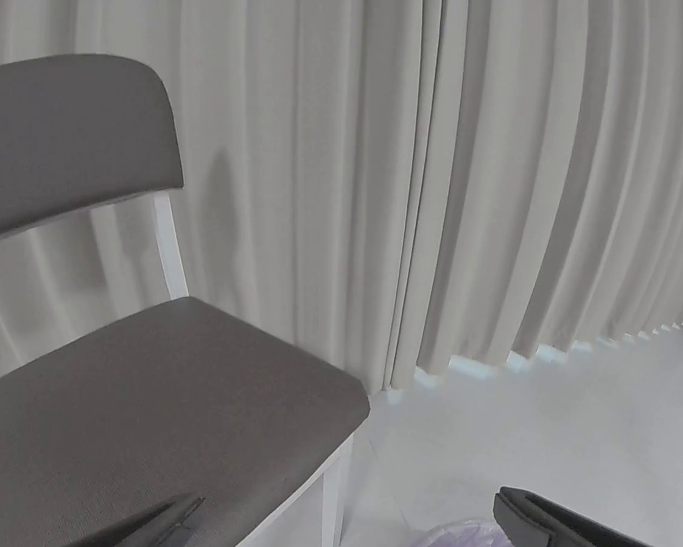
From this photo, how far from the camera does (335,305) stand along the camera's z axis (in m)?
0.735

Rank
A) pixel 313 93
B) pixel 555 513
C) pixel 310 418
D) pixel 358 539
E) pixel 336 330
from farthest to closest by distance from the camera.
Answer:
pixel 336 330
pixel 313 93
pixel 358 539
pixel 310 418
pixel 555 513

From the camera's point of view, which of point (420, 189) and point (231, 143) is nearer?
point (231, 143)

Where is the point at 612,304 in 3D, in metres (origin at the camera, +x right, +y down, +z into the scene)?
(1.174, 0.075, 1.110)

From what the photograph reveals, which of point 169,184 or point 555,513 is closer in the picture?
point 555,513

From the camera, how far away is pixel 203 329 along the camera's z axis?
0.381 meters

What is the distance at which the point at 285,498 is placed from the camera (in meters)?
0.195

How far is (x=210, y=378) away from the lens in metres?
0.290

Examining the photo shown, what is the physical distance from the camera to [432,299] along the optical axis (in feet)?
2.908

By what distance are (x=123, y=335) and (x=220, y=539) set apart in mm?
310

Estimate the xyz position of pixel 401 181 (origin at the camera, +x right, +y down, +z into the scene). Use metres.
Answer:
(0.122, -0.193, 0.649)

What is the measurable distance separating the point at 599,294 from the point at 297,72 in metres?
1.332

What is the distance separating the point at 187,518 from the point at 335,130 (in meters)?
0.636

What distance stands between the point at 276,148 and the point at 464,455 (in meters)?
0.848

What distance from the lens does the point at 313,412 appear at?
0.847 feet

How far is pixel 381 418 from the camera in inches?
31.49

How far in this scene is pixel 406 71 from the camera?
569 mm

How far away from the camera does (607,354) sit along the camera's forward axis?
1173 millimetres

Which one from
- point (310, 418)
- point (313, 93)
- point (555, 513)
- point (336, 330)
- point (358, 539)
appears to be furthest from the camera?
point (336, 330)

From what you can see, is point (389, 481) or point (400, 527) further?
point (389, 481)

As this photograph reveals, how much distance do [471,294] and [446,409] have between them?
35.9 centimetres

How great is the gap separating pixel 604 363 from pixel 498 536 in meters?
1.223

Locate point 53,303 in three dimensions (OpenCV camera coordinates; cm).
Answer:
(-61.6, 3.0, 52.7)
